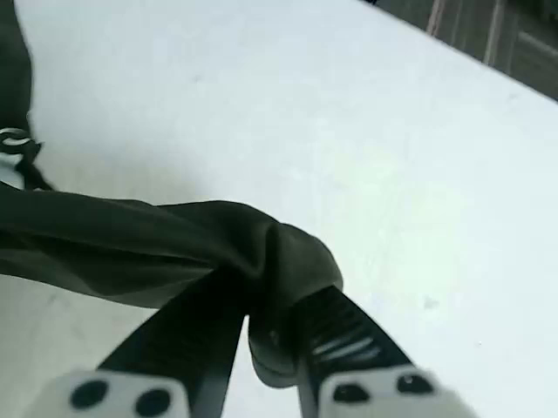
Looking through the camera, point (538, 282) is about 32.4 cm away.
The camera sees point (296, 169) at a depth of 29.8 cm.
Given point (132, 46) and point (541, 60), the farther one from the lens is point (541, 60).
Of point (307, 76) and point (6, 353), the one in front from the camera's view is point (6, 353).
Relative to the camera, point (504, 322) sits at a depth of 30.6 cm.
